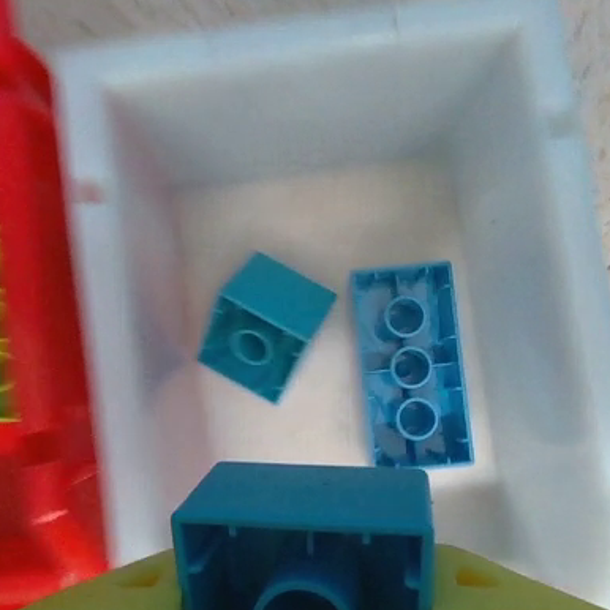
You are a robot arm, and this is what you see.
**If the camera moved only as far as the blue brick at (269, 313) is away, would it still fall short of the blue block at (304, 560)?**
no

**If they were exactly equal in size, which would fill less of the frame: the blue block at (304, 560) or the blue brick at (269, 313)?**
the blue brick

